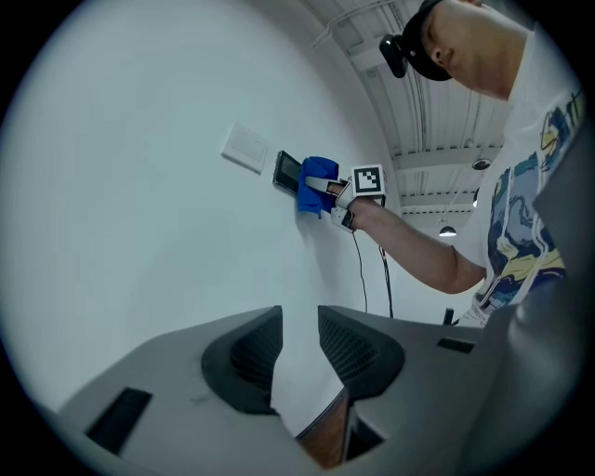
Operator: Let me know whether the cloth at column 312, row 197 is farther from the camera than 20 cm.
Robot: yep
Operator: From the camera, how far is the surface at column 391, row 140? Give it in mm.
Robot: 1377 mm
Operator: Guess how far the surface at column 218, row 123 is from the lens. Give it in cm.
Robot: 19.1 cm
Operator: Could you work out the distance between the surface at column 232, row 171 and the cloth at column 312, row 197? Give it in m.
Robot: 0.176 m
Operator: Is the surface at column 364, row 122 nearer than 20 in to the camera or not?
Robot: nope
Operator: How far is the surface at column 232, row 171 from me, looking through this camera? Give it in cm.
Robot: 21.6 cm
